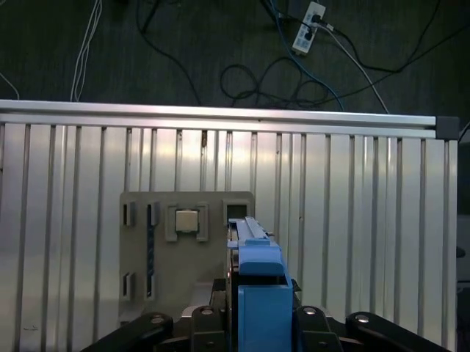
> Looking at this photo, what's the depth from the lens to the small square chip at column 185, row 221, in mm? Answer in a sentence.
Along the camera's viewing axis, the small square chip at column 185, row 221 is 439 millimetres out.
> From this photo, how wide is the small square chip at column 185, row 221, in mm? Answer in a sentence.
The small square chip at column 185, row 221 is approximately 33 millimetres in width.
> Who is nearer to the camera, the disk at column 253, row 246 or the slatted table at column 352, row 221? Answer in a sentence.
In the depth comparison of the disk at column 253, row 246 and the slatted table at column 352, row 221, the closer one is the disk.
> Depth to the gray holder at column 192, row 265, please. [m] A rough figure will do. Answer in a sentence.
The gray holder at column 192, row 265 lies at roughly 0.45 metres from the camera.
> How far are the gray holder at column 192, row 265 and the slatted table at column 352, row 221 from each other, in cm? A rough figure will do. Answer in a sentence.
The distance separating the gray holder at column 192, row 265 and the slatted table at column 352, row 221 is roughly 27 centimetres.
